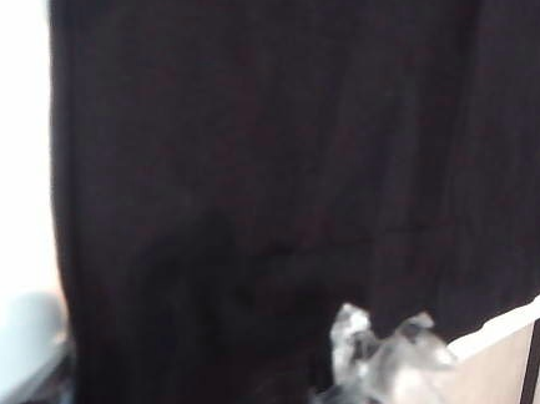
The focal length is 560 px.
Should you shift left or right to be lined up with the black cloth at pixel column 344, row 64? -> right
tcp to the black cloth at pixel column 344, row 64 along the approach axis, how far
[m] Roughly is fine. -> 0.06
